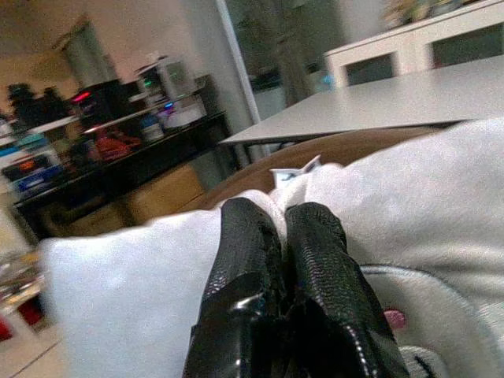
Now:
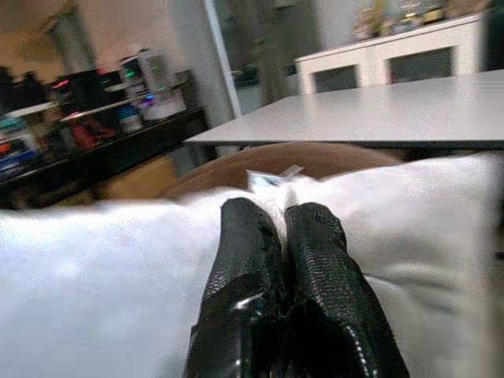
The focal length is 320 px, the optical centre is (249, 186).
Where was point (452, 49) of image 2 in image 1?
out of view
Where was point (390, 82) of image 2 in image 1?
[433, 67]
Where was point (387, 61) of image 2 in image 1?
[429, 45]
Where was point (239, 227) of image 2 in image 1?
on the gripper
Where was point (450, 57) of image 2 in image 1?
[503, 33]
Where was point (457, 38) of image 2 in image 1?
out of view
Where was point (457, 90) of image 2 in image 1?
out of view
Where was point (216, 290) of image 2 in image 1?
on the gripper
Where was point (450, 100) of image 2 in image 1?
out of view
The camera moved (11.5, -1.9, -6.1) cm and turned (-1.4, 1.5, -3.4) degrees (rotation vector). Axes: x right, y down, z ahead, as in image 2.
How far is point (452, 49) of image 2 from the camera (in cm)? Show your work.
In image 1: out of view, so can't triangulate
Depth ≈ 100.9 cm
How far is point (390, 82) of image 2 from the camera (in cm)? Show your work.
In image 1: (433, 67)
Lens distortion: small
Without the rotation = (433, 67) rotated by (1.4, -1.5, 3.4) degrees = (430, 71)
Disparity in x = 430 - 390 = 40 px
Pixels from centre = 430 - 249 = 181 px
Depth = (focal length × move right - pixels from centre × move ahead) / disparity = (320 × 11.5 - 181 × (-6.1)) / 40 = (3680 - (-1104.1)) / 40 = 4784.1 / 40 = 119.6 cm
